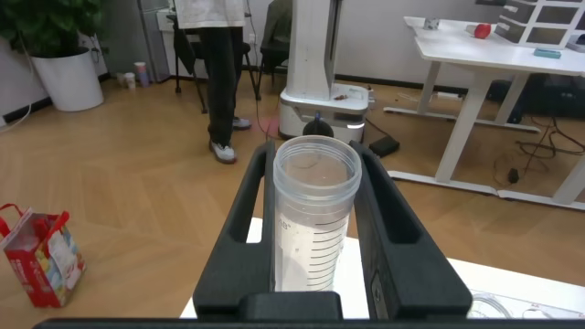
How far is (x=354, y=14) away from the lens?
2.811 metres

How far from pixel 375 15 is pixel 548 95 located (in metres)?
1.633

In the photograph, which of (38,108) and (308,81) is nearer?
(308,81)

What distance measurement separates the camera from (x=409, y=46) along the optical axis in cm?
286.9

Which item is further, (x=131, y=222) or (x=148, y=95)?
(x=148, y=95)

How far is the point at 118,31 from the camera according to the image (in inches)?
102.52

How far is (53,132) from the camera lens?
6.678 ft

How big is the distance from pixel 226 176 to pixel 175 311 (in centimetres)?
78.7

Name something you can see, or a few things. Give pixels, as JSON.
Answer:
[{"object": "empty clear plastic tube", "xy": [314, 210]}]

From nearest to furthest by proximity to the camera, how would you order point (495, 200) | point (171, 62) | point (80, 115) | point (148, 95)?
point (495, 200) < point (80, 115) < point (148, 95) < point (171, 62)

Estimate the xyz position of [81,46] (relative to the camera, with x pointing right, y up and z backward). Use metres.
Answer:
(-1.727, 0.985, -2.453)

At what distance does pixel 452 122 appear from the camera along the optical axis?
234.8 centimetres

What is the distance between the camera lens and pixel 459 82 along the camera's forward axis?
2.948m

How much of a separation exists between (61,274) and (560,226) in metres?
2.162

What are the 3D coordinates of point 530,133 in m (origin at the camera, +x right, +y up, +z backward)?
(1.862, 0.226, -2.235)

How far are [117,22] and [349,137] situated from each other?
2268 millimetres

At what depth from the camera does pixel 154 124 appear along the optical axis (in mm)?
2173

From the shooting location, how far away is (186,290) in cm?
110.5
